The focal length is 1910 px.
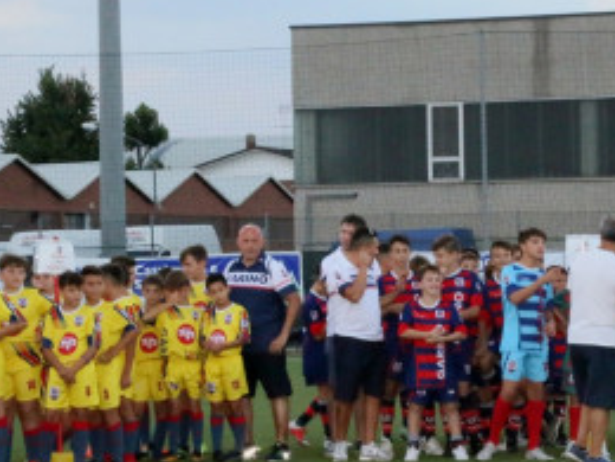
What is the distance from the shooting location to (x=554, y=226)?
39415mm

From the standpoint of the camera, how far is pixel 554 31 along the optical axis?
138ft

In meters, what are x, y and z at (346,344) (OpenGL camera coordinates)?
(0.31, -0.92, -15.51)

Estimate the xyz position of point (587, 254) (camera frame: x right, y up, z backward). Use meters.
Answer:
(2.10, -0.18, -14.29)

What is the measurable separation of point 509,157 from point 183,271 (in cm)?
2781

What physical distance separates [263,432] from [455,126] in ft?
80.5

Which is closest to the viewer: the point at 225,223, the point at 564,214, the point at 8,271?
the point at 8,271

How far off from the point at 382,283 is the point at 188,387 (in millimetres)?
1932

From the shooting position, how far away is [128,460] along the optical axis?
612 inches

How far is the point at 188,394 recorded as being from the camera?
621 inches

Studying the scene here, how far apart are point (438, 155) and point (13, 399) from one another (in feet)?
95.1

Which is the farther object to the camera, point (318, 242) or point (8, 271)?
point (318, 242)

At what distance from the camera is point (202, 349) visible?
1556 centimetres

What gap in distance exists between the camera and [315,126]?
44496 millimetres

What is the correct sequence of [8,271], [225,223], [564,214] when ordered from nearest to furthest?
[8,271]
[564,214]
[225,223]

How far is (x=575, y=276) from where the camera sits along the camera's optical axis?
1417 centimetres

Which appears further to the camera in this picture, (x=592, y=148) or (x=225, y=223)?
(x=225, y=223)

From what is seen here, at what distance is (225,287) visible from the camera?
15.5 m

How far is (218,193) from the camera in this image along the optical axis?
69.9 m

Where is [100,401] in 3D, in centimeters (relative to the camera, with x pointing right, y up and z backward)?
(-158, -131, -1482)

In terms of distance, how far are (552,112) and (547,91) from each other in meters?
0.49

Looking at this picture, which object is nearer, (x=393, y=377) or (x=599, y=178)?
(x=393, y=377)

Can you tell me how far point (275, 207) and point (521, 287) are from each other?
59138 mm
